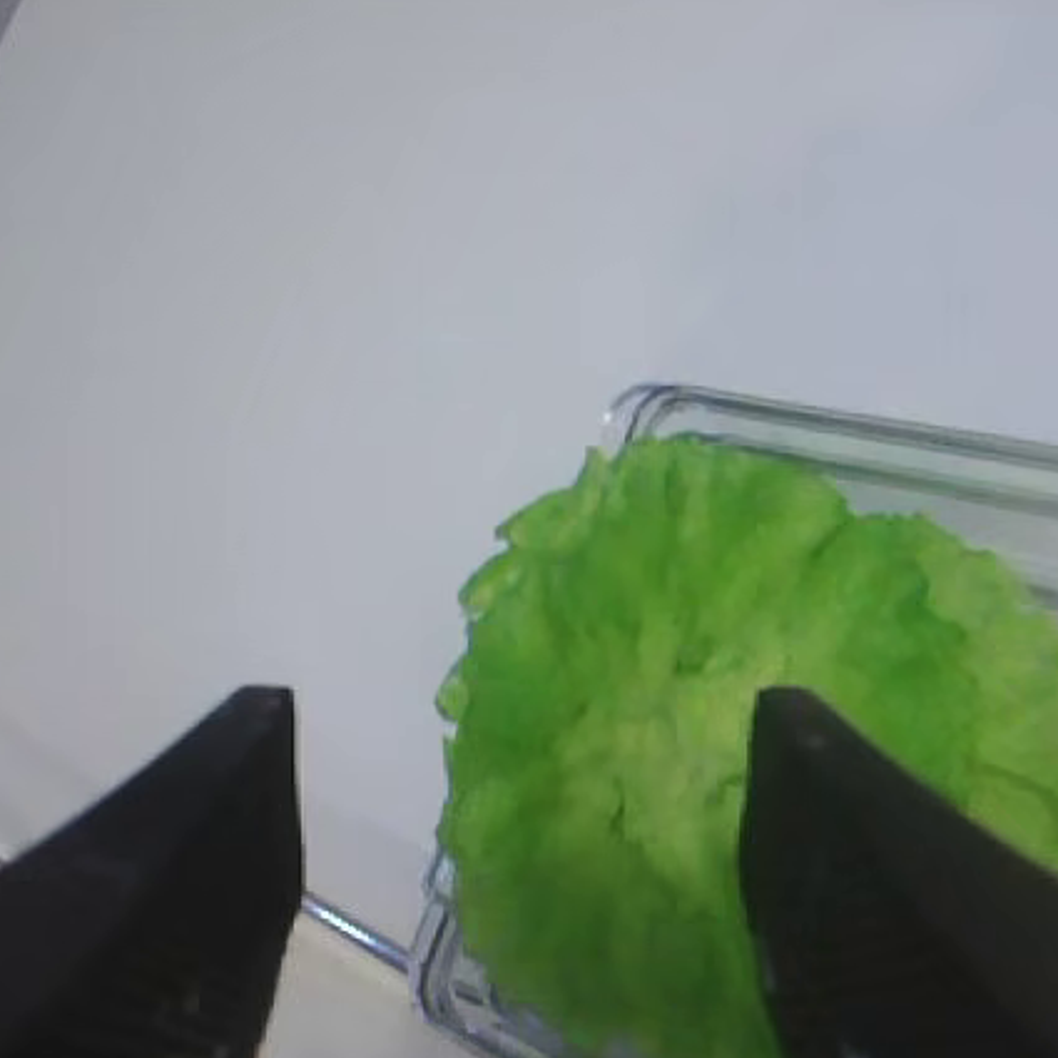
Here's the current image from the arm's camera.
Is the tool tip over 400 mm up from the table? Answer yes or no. no
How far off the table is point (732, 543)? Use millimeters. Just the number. 62
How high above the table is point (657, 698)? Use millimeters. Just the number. 59
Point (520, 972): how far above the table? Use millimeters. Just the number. 64
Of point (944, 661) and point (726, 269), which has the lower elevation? point (726, 269)
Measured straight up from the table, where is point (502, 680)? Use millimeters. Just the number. 96
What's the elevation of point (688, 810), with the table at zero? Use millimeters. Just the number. 44
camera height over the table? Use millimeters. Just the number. 273
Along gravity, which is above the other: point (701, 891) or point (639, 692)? point (639, 692)
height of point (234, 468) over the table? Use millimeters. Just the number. 0
